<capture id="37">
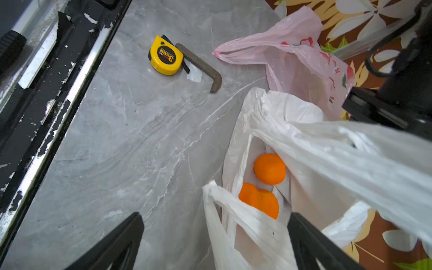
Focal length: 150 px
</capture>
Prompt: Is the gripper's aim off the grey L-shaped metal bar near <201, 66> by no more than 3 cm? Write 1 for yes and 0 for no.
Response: 0

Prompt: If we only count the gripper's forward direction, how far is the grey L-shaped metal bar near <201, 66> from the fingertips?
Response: Around 31.2 cm to go.

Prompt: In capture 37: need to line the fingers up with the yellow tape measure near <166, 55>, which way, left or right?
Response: Pretty sure it's left.

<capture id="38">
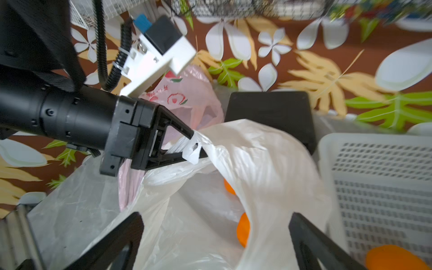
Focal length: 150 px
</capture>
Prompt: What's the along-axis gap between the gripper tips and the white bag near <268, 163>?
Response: 9.5 cm ahead.

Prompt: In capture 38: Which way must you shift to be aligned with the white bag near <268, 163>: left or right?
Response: It's right for the white bag near <268, 163>.

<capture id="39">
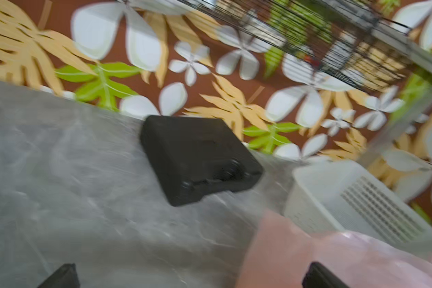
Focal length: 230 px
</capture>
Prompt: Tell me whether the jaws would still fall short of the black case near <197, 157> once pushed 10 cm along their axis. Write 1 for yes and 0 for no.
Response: 1

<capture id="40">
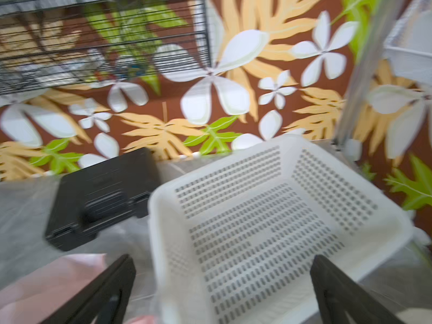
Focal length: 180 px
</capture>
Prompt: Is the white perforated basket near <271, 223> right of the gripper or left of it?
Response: Confirmed: right.

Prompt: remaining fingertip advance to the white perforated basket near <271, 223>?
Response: Approx. 22.3 cm.

